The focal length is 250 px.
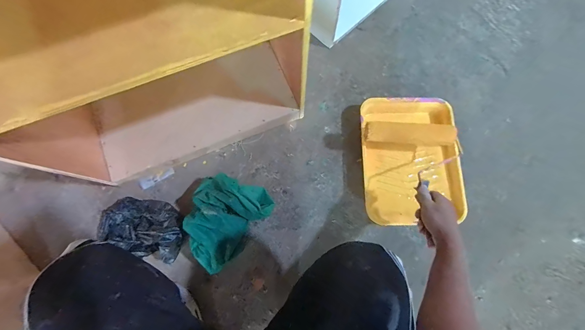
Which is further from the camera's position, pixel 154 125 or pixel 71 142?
pixel 154 125

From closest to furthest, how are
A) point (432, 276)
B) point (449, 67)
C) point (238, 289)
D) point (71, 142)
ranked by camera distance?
point (432, 276) < point (71, 142) < point (238, 289) < point (449, 67)

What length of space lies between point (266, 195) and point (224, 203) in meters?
0.135

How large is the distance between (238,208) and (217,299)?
0.300 m

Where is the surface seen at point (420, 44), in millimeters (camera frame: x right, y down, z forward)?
(467, -438, 929)

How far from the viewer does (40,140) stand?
0.572 m

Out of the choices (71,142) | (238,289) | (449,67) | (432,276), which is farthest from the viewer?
(449,67)

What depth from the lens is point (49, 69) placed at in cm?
42.6

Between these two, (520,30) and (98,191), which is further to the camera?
(520,30)

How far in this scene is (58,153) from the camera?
611 mm

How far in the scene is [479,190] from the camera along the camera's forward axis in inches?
32.77

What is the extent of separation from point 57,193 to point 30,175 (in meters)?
0.132

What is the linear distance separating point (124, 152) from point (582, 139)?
1.543 metres

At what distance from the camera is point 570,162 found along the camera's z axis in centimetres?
85.5

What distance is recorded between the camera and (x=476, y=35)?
956mm

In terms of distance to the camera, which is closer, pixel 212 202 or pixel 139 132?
pixel 212 202

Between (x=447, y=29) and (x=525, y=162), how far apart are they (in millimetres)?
547

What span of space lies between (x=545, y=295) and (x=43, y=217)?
156.4cm

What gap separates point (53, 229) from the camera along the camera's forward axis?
0.764m

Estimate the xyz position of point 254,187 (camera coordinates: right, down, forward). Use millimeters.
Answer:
(-117, 70, 776)

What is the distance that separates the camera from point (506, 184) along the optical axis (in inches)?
32.10

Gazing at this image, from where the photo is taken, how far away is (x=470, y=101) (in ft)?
2.892

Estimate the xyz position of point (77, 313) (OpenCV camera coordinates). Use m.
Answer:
(-0.333, 0.229, 0.394)
